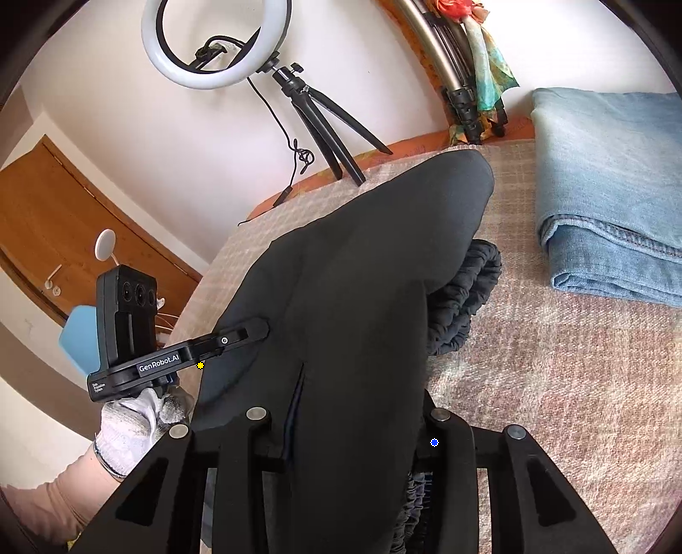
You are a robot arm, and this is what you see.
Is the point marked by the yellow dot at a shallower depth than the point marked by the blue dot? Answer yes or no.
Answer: No
